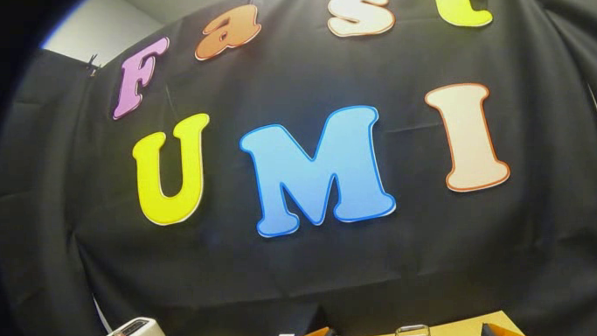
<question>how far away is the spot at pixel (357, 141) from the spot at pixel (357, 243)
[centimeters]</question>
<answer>about 26.7 centimeters</answer>
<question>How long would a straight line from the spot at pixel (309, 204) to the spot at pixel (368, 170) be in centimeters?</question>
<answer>about 16.0 centimeters</answer>
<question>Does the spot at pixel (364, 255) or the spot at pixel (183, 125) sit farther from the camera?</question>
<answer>the spot at pixel (183, 125)</answer>
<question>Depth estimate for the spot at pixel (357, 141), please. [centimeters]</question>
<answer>about 63.6 centimeters</answer>
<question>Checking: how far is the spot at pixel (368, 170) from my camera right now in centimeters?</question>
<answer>about 61.9 centimeters</answer>
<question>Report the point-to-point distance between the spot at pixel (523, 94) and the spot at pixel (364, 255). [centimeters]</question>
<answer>about 62.9 centimeters</answer>
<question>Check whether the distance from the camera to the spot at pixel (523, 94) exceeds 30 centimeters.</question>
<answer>yes</answer>
